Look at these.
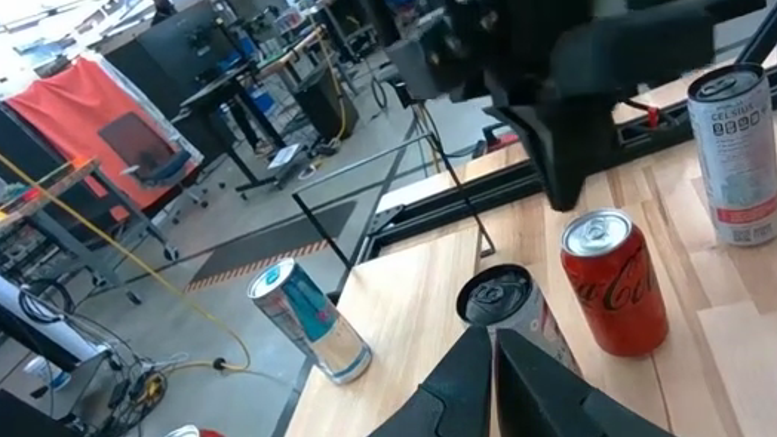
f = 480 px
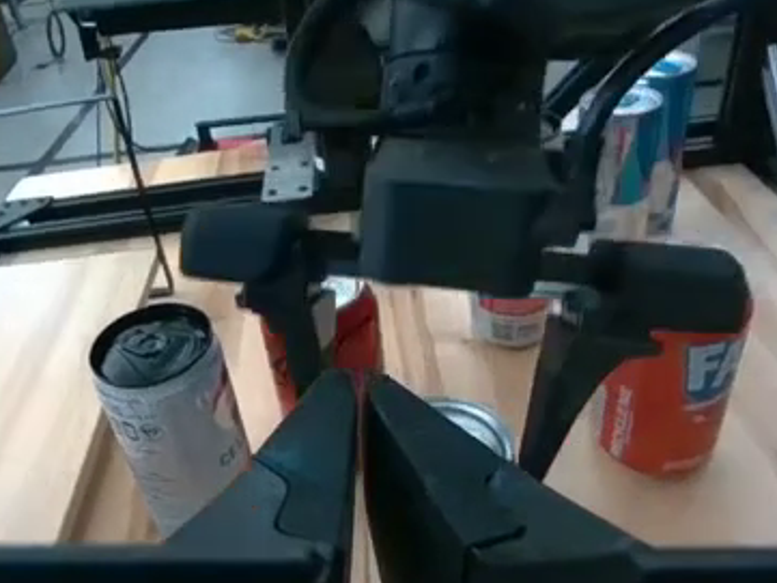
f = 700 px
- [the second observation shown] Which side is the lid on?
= left
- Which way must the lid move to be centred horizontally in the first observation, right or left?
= left
